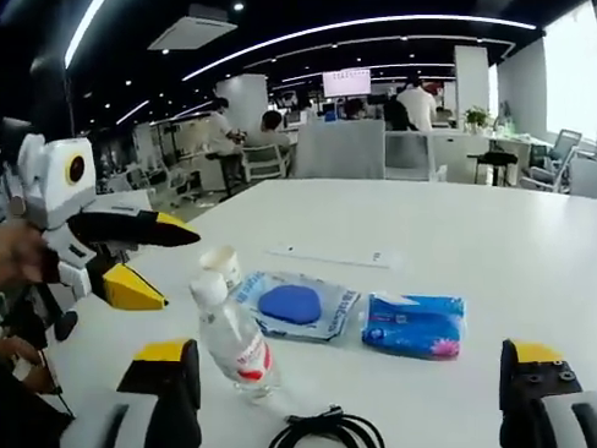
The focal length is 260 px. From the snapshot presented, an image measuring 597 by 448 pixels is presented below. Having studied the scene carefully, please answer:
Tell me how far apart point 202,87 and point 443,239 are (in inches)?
253.17

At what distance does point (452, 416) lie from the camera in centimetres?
18.6

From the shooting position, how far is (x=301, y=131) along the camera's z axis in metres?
1.274

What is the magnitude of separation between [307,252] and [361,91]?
291.3 centimetres

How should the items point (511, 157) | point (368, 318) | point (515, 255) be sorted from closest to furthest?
point (368, 318), point (515, 255), point (511, 157)

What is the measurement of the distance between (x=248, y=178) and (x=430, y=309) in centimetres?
304.5

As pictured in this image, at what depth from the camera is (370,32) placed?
372.8cm

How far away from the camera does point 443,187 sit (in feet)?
2.767

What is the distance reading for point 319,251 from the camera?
0.573 m

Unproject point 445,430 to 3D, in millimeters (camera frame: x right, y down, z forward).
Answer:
(143, 222, 175)

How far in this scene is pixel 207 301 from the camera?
0.675 ft

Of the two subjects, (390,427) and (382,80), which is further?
(382,80)

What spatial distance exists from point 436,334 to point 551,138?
430.6 cm

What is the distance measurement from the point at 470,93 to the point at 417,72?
4.467 feet

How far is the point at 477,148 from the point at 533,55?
2.561 m

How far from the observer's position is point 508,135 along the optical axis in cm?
223.9

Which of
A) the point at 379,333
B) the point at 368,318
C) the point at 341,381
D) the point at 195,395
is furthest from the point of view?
the point at 368,318

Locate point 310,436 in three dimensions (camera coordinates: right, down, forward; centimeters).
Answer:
(0.0, 23.0, 21.3)

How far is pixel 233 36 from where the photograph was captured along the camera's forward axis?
3457mm

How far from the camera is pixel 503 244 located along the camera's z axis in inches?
17.76

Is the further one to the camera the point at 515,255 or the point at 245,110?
the point at 245,110

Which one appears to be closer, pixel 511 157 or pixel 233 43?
pixel 511 157

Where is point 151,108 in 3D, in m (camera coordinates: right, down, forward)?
(-3.858, -2.844, 5.302)
